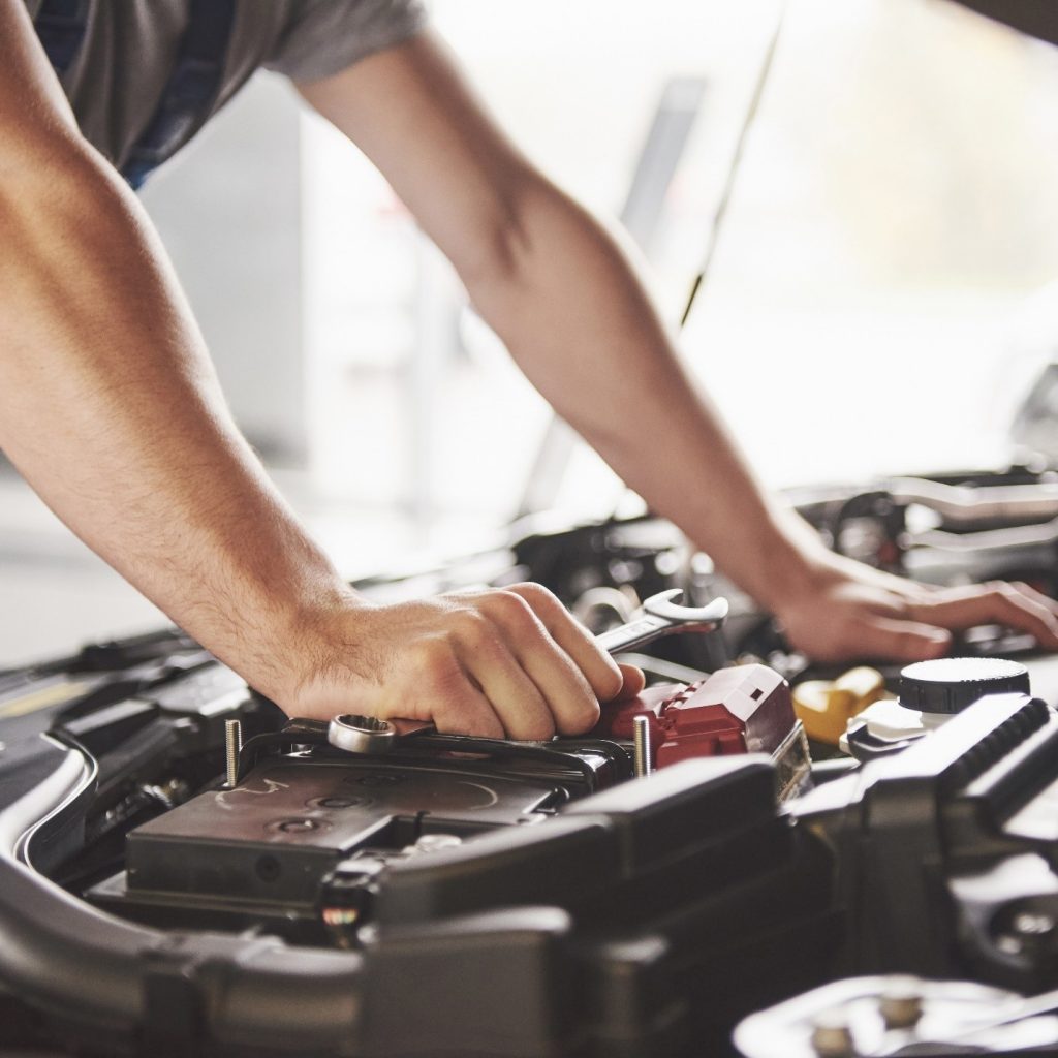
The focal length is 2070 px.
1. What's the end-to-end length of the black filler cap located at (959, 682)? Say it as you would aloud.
Fifty-six millimetres.
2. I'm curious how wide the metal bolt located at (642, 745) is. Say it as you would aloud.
Six millimetres.
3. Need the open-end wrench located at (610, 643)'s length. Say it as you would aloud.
Two hundred millimetres.
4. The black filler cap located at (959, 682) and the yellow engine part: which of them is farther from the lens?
The yellow engine part.
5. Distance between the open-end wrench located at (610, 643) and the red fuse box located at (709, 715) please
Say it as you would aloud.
One hundred twelve millimetres.
